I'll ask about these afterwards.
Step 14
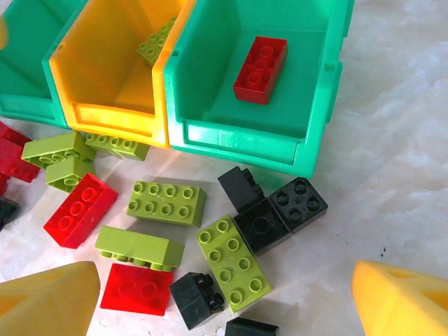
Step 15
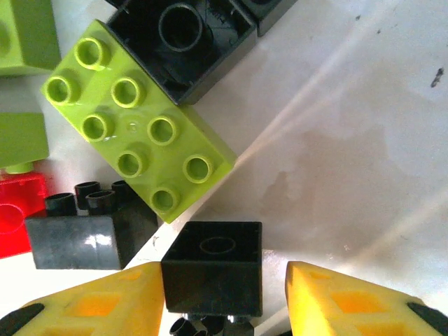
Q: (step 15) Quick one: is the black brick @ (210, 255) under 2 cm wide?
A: nope
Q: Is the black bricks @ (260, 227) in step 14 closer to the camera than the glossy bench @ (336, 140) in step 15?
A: nope
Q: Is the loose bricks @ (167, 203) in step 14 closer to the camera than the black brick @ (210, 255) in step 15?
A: nope
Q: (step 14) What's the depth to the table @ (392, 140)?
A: 22.5 cm
